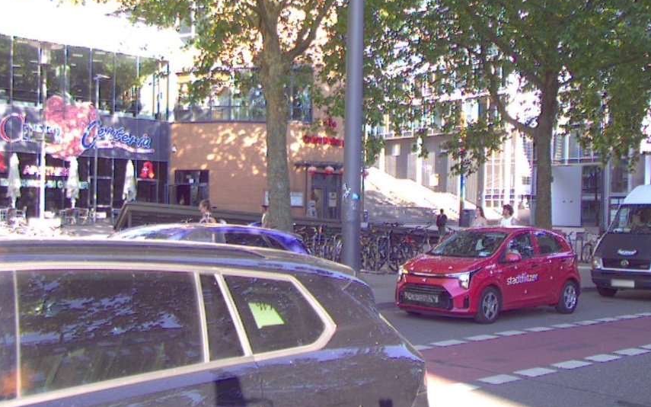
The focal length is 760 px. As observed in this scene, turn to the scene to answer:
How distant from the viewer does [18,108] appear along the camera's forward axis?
4007 centimetres

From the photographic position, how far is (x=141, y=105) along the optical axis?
47.3 m

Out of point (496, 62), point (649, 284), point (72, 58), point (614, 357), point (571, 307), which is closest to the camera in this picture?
point (614, 357)

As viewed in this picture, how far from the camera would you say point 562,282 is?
13.1 meters

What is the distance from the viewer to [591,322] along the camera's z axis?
38.3 ft

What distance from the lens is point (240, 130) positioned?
1770 inches

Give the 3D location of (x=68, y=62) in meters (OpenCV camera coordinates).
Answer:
(-16.53, -8.69, 47.68)

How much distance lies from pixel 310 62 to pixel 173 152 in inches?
1149

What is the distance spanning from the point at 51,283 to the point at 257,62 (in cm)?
1772

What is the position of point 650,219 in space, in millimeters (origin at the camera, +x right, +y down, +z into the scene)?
(7272, 355, 17452)

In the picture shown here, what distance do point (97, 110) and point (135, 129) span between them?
2.53 metres

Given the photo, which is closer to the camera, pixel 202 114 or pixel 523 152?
pixel 202 114

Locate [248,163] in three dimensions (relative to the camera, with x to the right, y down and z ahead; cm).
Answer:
(-462, -228, 4492)

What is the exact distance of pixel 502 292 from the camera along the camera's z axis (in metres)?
12.0

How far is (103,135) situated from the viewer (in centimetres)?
4334

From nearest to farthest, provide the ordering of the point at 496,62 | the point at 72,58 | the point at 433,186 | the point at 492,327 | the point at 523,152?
the point at 492,327, the point at 496,62, the point at 72,58, the point at 523,152, the point at 433,186

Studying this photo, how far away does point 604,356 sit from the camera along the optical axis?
347 inches

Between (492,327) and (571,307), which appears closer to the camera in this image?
(492,327)

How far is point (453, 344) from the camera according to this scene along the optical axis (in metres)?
9.43

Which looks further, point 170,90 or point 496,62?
point 170,90

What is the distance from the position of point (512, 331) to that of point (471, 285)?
1.21m

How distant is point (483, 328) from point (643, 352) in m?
2.25

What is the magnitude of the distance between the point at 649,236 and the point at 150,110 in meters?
36.5
